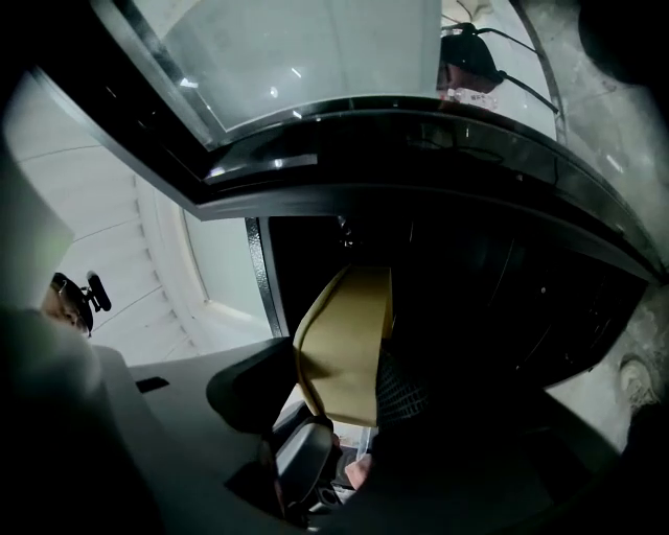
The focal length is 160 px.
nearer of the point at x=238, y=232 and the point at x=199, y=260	The point at x=238, y=232.
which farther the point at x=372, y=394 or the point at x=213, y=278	The point at x=213, y=278.
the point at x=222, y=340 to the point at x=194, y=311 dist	17.1 inches.
